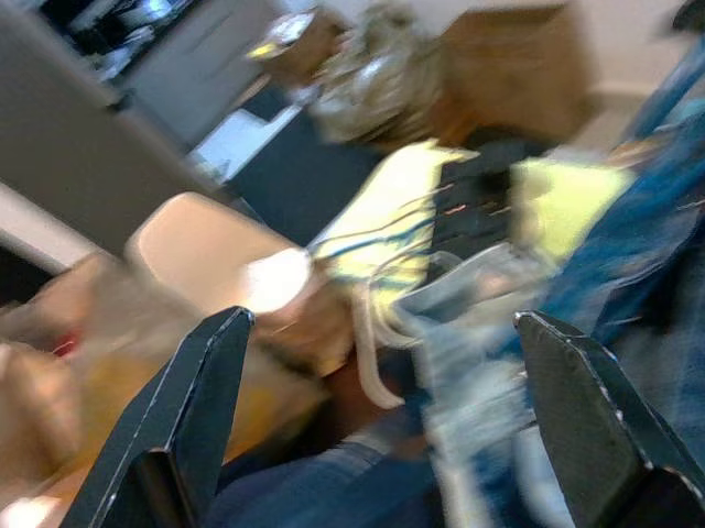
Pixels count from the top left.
- lens-to-spot at (165, 311) distance (centimetres): 42.8
- lens-to-spot at (334, 462) distance (centimetres): 36.0
- lens-to-spot at (199, 201) distance (centimetres): 115.0
- lens-to-spot at (271, 361) distance (centimetres): 48.3
- lens-to-spot at (322, 271) distance (centimetres): 52.7
- lens-to-spot at (40, 450) distance (centimetres): 36.2
- the spot at (100, 358) range from camera (centimetres): 34.0
- line length the spot at (199, 201) to the spot at (334, 462) (centimetres): 93.1
